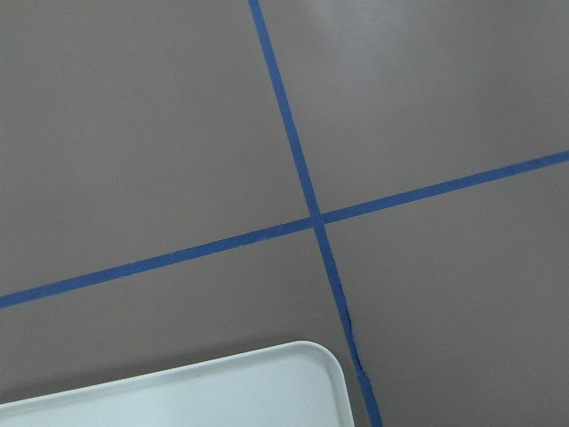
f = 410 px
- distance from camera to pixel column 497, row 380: 361 millimetres.
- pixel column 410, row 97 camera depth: 406 millimetres.
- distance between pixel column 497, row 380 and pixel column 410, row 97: 271 millimetres.
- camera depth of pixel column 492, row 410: 356 millimetres.
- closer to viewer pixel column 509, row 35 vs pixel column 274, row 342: Pixel column 274, row 342.
